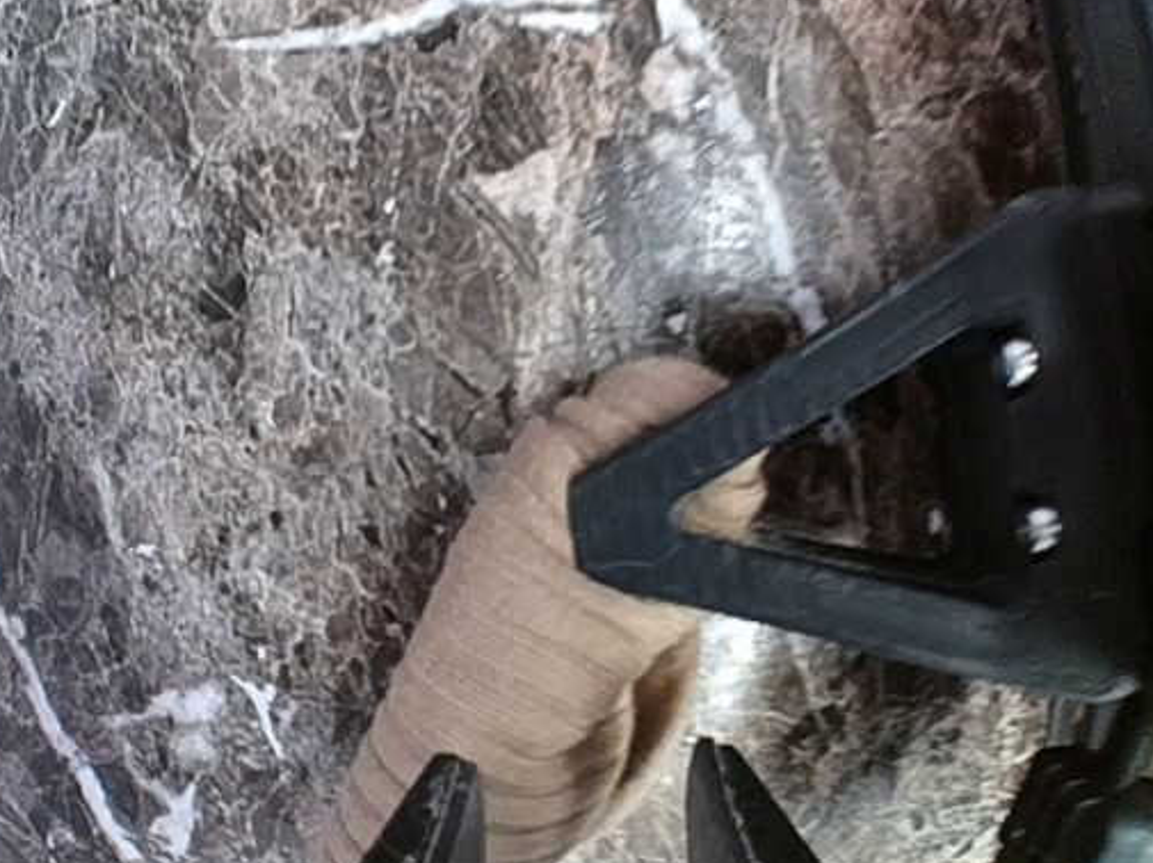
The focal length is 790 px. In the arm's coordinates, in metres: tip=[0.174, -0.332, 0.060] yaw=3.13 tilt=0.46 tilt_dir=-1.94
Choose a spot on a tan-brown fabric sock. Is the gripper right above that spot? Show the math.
Tan-brown fabric sock: pixel (544, 674)
Spot straight below the gripper: (564, 725)
Gap right in the picture ~ -0.003 m
Gap up in the picture ~ 0.008 m
Picture right, in the arm's axes = (cos(yaw), sin(yaw)) = (cos(3.13), sin(3.13)) = (-1.000, 0.012)
Picture up, in the arm's axes = (-sin(yaw), cos(yaw)) = (-0.012, -1.000)
Move = gap right * picture right + gap up * picture up = -0.003 * (-1.000, 0.012) + 0.008 * (-0.012, -1.000) = (0.003, -0.008) m
Target = tip + move = (0.174, -0.332) + (0.003, -0.008) = (0.177, -0.340) m
Distance to move = sqrt(0.003**2 + (-0.008)**2) = 0.009 m
Lined up (within 0.02 m)? 0.009 < 0.02, so yes
